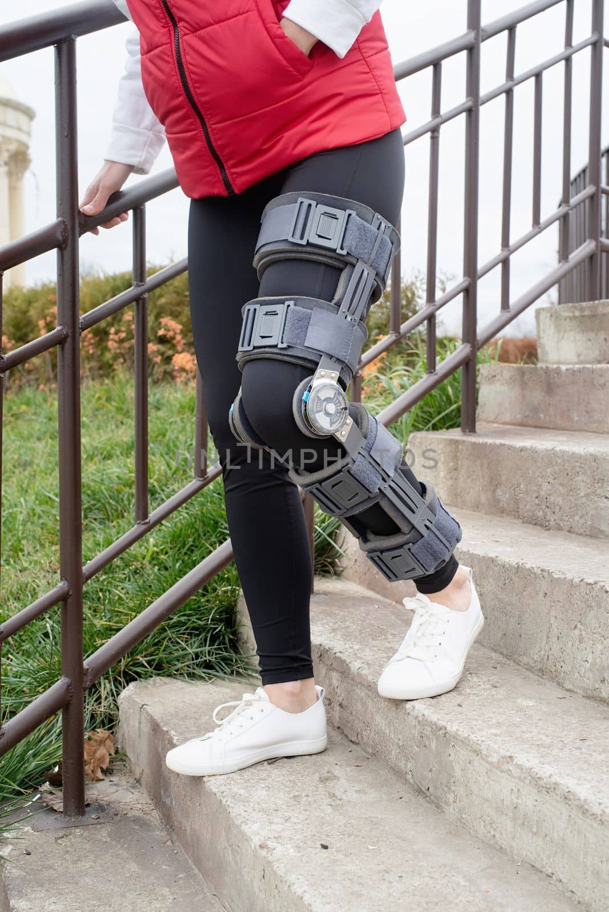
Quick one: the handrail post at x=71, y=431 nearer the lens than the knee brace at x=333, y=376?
no
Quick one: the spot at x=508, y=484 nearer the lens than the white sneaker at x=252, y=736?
no
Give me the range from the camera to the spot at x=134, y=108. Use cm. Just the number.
187
